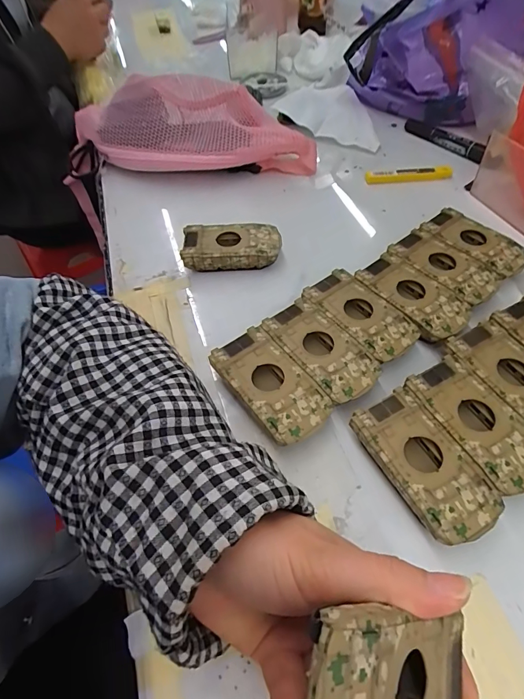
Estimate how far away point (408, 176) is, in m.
0.48
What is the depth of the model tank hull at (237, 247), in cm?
39.9
